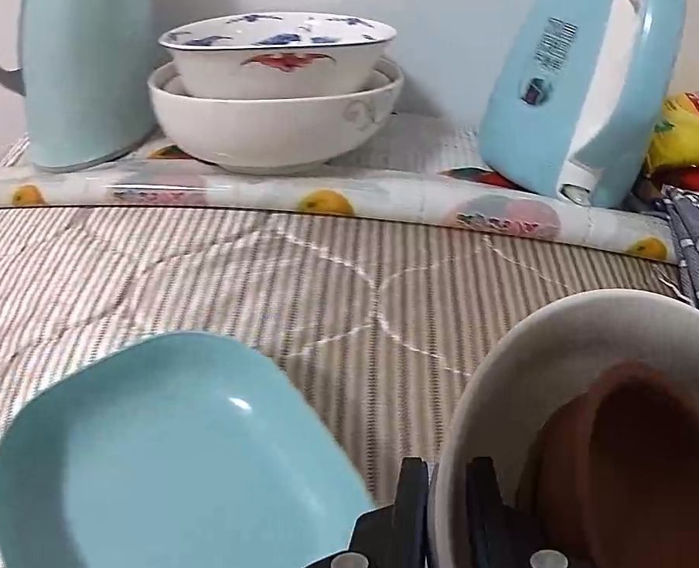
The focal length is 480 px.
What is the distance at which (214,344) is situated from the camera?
7.95 inches

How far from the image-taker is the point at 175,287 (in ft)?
0.915

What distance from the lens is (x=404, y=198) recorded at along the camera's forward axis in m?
0.316

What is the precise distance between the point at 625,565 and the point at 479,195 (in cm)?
26.5

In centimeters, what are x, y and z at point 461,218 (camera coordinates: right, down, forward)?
(7.5, -4.6, 31.8)

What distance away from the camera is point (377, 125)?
13.16 inches

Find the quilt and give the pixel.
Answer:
(221, 293)

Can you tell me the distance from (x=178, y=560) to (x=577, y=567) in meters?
0.159

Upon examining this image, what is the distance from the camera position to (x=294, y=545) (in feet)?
0.560

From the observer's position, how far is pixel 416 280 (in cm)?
29.5

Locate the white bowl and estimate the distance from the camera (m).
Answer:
(646,347), 0.119 m

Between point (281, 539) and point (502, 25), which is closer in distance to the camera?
point (281, 539)

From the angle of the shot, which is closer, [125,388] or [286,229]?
[125,388]

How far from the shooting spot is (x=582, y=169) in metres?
0.321

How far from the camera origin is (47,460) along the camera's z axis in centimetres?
16.8

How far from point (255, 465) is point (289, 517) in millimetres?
27

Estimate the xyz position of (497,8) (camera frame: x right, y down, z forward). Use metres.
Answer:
(0.126, -0.274, 0.391)

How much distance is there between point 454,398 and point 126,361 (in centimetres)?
16.2

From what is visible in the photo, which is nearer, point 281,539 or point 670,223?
point 281,539
